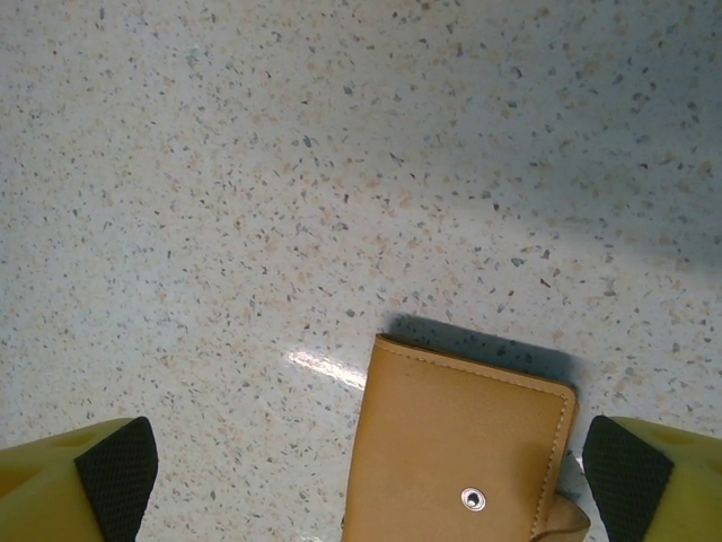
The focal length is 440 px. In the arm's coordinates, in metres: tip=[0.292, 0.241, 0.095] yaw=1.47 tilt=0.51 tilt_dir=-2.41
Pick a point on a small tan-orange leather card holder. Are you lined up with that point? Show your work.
Small tan-orange leather card holder: pixel (451, 440)
Where the gripper would land: (453, 338)
Gap right in the image ≈ 0.003 m
Gap up in the image ≈ -0.036 m
Image right, in the arm's axes = (cos(yaw), sin(yaw)) = (cos(1.47), sin(1.47)) = (0.101, 0.995)
Image up, in the arm's axes = (-sin(yaw), cos(yaw)) = (-0.995, 0.101)
Move = gap right × image right + gap up × image up = 0.003 × (0.101, 0.995) + (-0.036) × (-0.995, 0.101) = (0.036, -0.001) m
New position = tip + move = (0.292, 0.241) + (0.036, -0.001) = (0.328, 0.240) m
Distance to move = √(0.036² + (-0.001)²) = 0.036 m
Lined up (within 0.02 m)? 0.036 ≥ 0.02, so no
